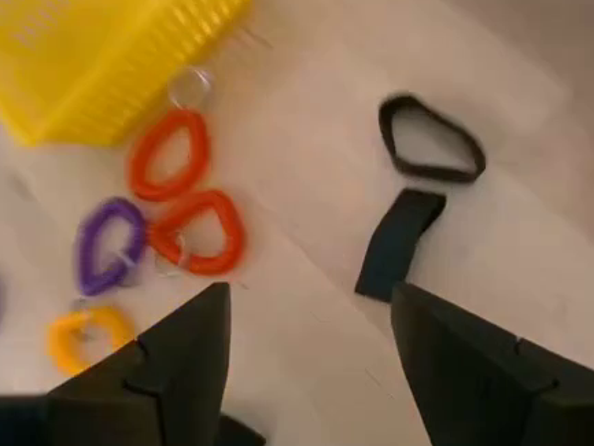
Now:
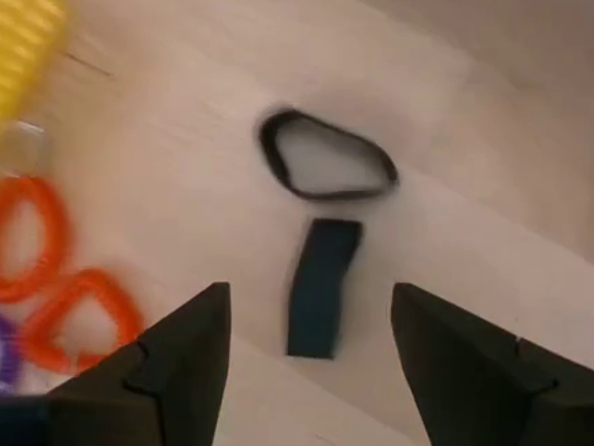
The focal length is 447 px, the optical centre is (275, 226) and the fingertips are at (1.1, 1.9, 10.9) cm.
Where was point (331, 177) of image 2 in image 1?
[430, 156]
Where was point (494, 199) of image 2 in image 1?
[562, 206]
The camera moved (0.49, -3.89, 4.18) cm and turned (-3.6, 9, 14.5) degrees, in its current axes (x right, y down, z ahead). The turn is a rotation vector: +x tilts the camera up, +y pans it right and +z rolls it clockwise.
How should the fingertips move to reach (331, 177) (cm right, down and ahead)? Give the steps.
Match in image 1: (430, 156)
Lens distortion: small
Corrected for the turn = (430, 156) rotated by (3.6, -9, -14.5) degrees = (332, 103)
Shift in y = 103 − 177 = -74 px
Pixels from centre = 103 − 226 = -123 px
Depth = (focal length × move down − pixels from centre × move ahead) ÷ shift = (447 × (-3.89) − (-123) × 4.18) ÷ (-74) = (-1738.83 − (-514.14)) ÷ (-74) = -1224.69 ÷ (-74) = 16.5 cm
Right of the camera = (x − centre x) × depth ÷ focal length = (331 − 275) × 16.5 ÷ 447 = 2.1 cm
Down from the camera = (y − centre y) × depth ÷ focal length = (177 − 226) × 16.5 ÷ 447 = -1.8 cm
Offset = (right, down, depth) − fingertips = (2.1, -1.8, 16.5) − (1.1, 1.9, 10.9) = (1.0, -3.7, 5.6) cm
Is that point where the fingertips would close? no
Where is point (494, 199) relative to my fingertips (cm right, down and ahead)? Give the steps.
Match in image 1: (562, 206)
Lens distortion: small
Corrected for the turn = (562, 206) rotated by (3.6, -9, -14.5) degrees = (458, 123)
Shift in y = 123 − 199 = -76 px
Pixels from centre = 123 − 226 = -103 px
Depth = (focal length × move down − pixels from centre × move ahead) ÷ shift = (447 × (-3.89) − (-103) × 4.18) ÷ (-76) = (-1738.83 − (-430.54)) ÷ (-76) = -1308.29 ÷ (-76) = 17.2 cm
Right of the camera = (x − centre x) × depth ÷ focal length = (494 − 275) × 17.2 ÷ 447 = 8.4 cm
Down from the camera = (y − centre y) × depth ÷ focal length = (199 − 226) × 17.2 ÷ 447 = -1.0 cm
Offset = (right, down, depth) − fingertips = (8.4, -1.0, 17.2) − (1.1, 1.9, 10.9) = (7.3, -2.9, 6.3) cm
Is that point where the fingertips would close? no
